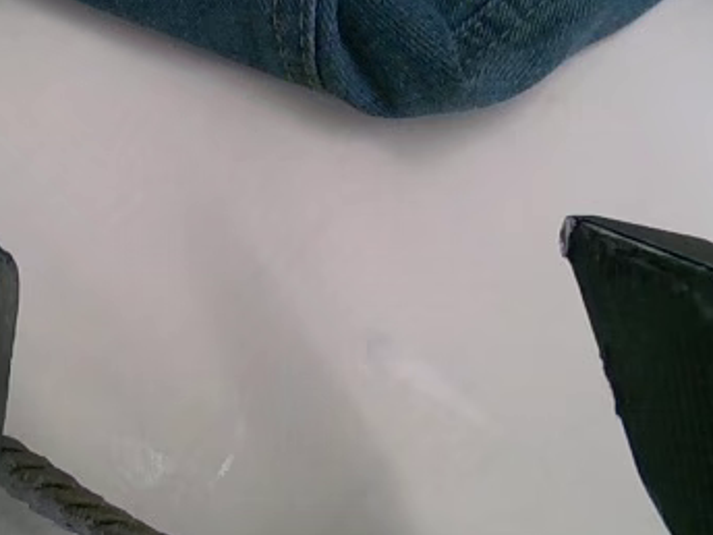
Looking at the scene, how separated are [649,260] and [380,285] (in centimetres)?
7.6

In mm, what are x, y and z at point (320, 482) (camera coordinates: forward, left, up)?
(142, 7, -36)

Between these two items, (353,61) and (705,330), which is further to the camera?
(353,61)

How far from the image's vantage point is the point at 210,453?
0.14 meters

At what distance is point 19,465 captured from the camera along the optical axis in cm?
13.2

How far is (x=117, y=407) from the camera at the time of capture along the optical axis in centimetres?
14.2

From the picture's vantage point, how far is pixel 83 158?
0.16 metres

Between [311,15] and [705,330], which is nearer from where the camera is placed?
[705,330]

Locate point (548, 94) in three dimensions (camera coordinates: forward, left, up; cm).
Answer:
(18.2, -4.1, 3.8)

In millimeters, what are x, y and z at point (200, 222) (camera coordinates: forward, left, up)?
(160, 31, 9)

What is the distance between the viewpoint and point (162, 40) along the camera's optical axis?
17.4 cm

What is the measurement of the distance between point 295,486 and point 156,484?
2.3 centimetres

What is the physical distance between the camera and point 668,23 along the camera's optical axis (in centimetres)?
19.6

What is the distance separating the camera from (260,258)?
159mm

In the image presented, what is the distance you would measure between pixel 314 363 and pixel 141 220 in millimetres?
44

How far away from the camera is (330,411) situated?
148 millimetres

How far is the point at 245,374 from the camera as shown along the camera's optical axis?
0.15m

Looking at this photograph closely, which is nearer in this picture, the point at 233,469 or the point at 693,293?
the point at 693,293

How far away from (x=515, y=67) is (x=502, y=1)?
0.61 inches

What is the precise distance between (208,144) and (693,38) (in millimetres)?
115

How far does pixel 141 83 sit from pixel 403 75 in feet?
0.18
